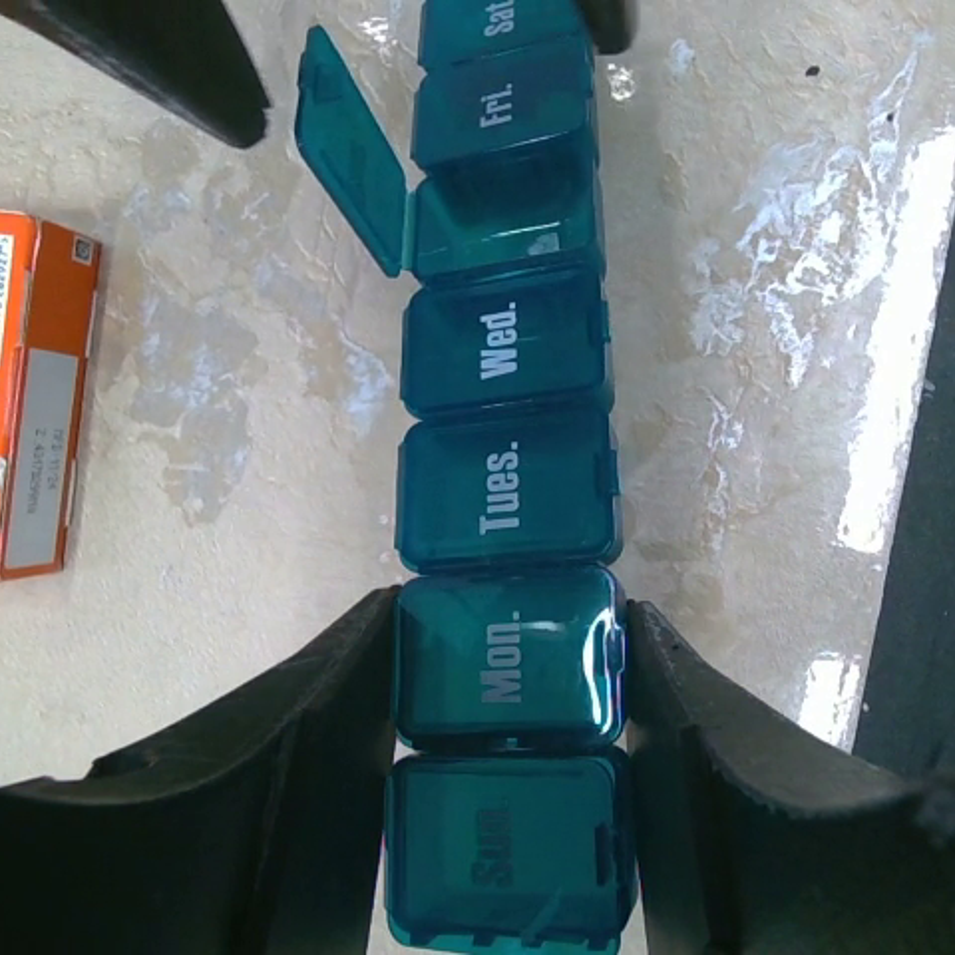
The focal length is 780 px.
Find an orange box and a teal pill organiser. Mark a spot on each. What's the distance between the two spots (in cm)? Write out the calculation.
Orange box: at (2, 283), depth ≈ 20.0 cm
Teal pill organiser: at (508, 657), depth ≈ 12.5 cm
Offset in the image plane ≈ 15.9 cm
Depth offset = 20.0 − 12.5 = 7.5 cm
Straight-line distance = √(offset in the image plane² + depth offset²) = √(15.9² + 7.5²) = 17.6 cm
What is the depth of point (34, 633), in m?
0.23
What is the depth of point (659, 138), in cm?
19.4
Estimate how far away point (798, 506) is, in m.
0.19
